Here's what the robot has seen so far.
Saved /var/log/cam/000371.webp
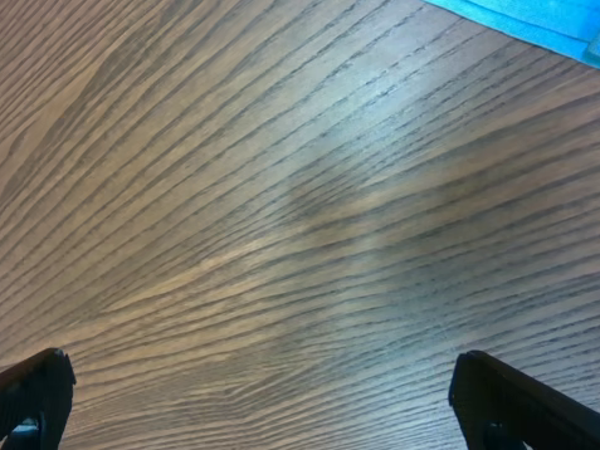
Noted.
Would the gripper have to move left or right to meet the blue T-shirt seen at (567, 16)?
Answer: Right
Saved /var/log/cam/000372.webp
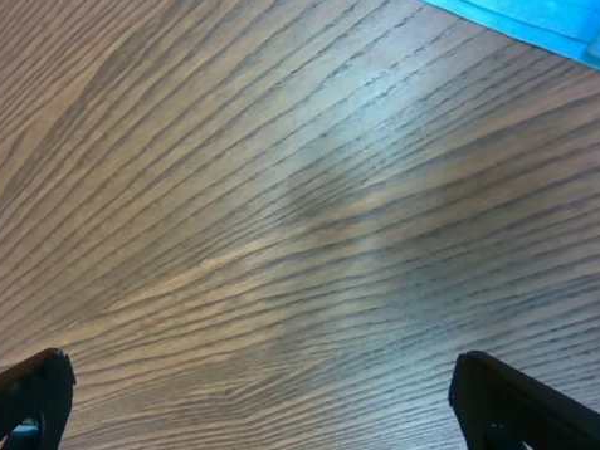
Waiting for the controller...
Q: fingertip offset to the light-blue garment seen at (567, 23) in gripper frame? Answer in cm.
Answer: 10.8 cm to the right, 7.6 cm up, 8.8 cm forward
